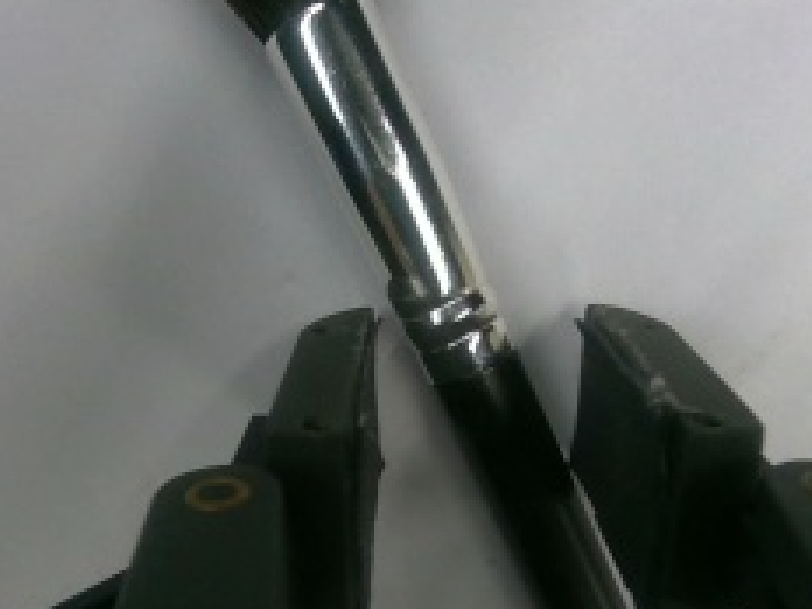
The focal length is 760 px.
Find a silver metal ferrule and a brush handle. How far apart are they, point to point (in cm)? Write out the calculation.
Silver metal ferrule: pixel (327, 50), depth ≈ 7.7 cm
Brush handle: pixel (502, 425), depth ≈ 8.9 cm
Difference across the image ≈ 4.3 cm
Depth difference = 8.9 - 7.7 = 1.2 cm
Distance = sqrt(difference across the image^2 + depth difference^2) = sqrt(4.3^2 + 1.2^2) = 4.5 cm
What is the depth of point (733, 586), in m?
0.074
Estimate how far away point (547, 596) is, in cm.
9.5
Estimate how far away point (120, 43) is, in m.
0.095
